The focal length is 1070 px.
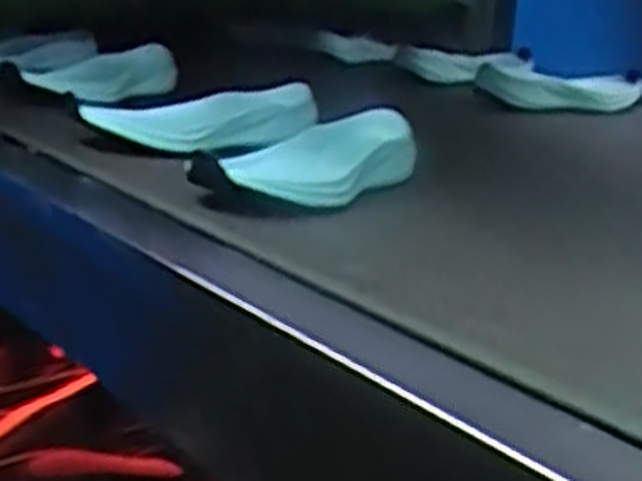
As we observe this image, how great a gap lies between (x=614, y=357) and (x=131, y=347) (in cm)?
42.5

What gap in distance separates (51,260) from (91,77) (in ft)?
0.73

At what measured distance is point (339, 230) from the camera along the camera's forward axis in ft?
2.01

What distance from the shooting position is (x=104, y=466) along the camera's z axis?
1175mm

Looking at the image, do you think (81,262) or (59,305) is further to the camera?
(59,305)

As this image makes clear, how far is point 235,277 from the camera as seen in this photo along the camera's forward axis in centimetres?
54.7

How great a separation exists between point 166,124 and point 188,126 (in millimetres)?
20

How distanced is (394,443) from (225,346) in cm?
15.4

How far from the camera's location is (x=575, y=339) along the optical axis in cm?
46.5

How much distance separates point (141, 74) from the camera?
3.056ft

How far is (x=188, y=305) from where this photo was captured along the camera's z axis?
66.4 centimetres

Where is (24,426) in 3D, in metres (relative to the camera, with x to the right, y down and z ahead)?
(-0.364, 0.228, 1.323)

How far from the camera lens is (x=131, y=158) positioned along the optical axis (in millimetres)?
722

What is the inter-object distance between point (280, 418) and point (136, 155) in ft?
0.70

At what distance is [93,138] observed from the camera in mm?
736

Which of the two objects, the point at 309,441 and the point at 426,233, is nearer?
the point at 426,233

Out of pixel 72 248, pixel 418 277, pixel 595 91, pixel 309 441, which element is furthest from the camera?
pixel 595 91

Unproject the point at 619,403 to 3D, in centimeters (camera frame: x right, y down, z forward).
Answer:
(11.4, 6.2, 40.7)

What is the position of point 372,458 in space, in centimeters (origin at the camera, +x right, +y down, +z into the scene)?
(3.8, 15.9, 78.1)

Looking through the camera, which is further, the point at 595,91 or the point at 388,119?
the point at 595,91

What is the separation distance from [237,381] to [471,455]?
0.18m

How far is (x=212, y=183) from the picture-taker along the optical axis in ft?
2.10

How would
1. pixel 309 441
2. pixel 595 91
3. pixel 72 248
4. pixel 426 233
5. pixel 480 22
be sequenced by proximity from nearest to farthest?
pixel 426 233 < pixel 72 248 < pixel 309 441 < pixel 595 91 < pixel 480 22
